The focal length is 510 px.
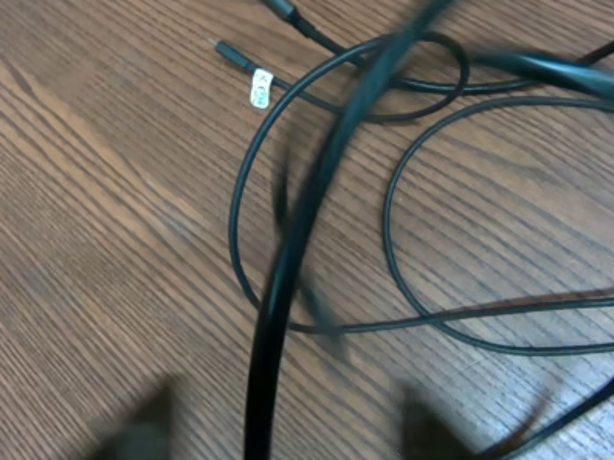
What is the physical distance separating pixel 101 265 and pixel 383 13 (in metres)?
0.205

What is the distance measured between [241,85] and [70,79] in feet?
0.355

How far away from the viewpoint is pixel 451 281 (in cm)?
23.5

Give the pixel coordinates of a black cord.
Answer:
(261, 394)

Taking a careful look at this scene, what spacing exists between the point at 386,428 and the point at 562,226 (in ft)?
0.398

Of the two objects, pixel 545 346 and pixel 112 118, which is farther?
pixel 112 118

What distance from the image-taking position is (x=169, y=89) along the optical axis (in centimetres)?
28.5

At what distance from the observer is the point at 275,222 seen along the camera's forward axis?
0.837 ft

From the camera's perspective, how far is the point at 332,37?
10.93 inches

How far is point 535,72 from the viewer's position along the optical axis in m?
0.255

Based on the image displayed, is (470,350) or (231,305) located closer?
(470,350)

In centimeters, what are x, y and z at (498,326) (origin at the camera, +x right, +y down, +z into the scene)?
(8.5, 4.3, 22.7)

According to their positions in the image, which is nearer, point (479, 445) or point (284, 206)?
point (479, 445)

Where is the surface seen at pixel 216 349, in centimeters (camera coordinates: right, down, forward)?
(-4.4, 5.7, 24.2)

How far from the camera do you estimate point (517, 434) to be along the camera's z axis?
0.215 m

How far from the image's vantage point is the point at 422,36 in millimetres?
267

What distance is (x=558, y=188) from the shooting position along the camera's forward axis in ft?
0.783

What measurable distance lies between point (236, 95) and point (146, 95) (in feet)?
0.178
